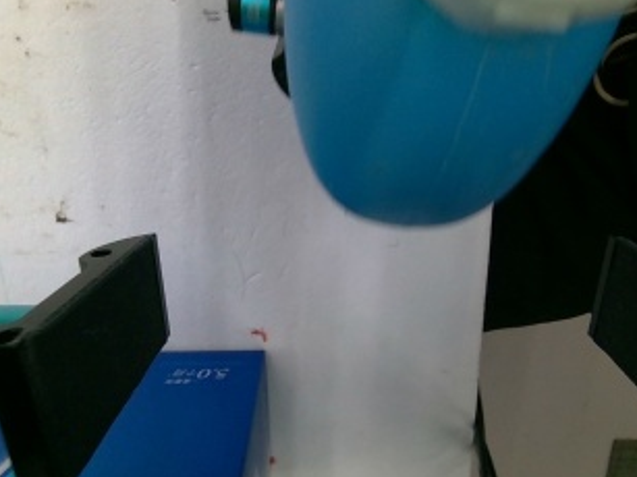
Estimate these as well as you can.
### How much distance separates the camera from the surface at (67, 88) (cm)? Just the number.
25.2

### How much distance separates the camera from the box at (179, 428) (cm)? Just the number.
21.7

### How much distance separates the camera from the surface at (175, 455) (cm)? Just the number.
20.0

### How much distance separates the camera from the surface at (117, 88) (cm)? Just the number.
25.2

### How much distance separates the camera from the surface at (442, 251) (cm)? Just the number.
28.0

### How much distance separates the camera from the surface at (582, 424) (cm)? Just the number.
105.3

